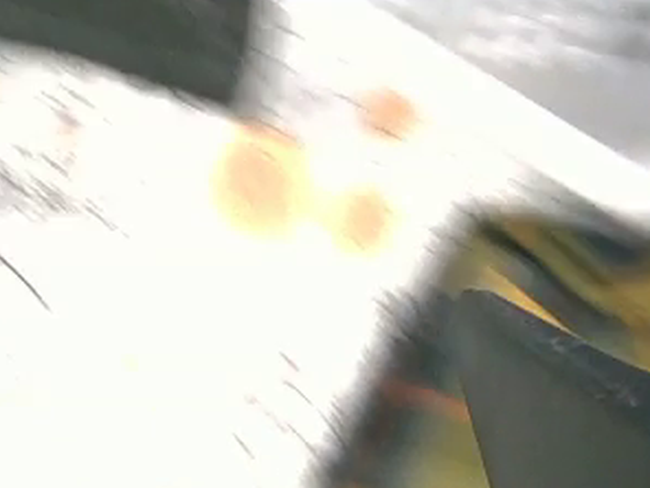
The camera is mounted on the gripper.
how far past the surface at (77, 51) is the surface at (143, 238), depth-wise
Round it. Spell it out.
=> Eleven centimetres.
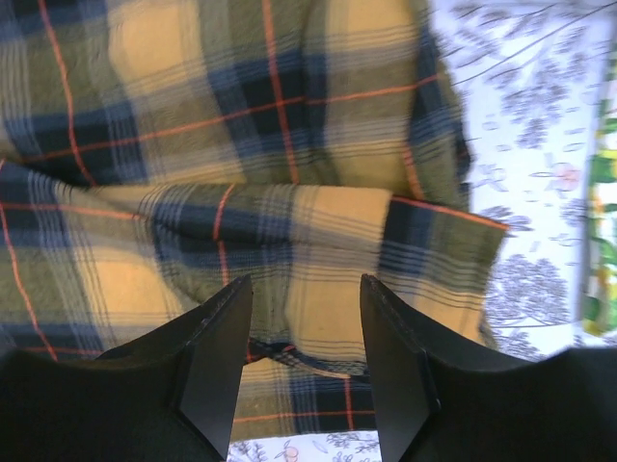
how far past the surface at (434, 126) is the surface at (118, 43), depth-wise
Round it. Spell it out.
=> Five centimetres.
